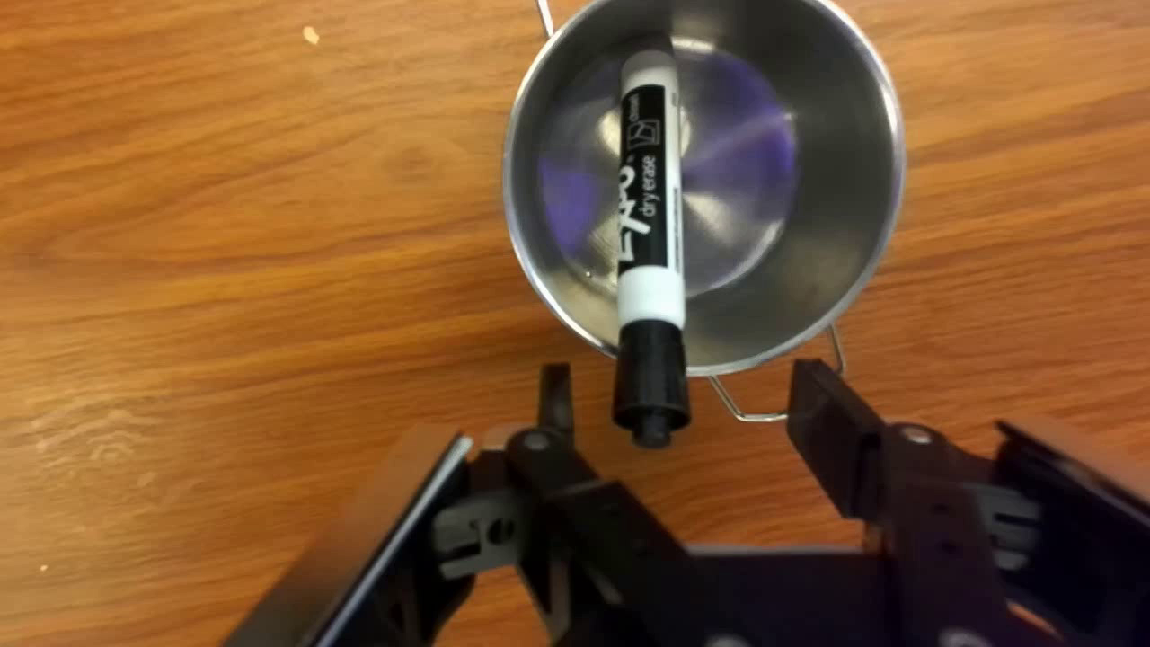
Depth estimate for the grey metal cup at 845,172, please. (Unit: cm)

Approx. 17.6 cm.

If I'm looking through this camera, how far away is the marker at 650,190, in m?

Approx. 0.168 m.

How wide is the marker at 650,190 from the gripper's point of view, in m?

Approx. 0.016 m.

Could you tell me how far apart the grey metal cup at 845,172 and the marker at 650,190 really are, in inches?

Approx. 2.1 in.

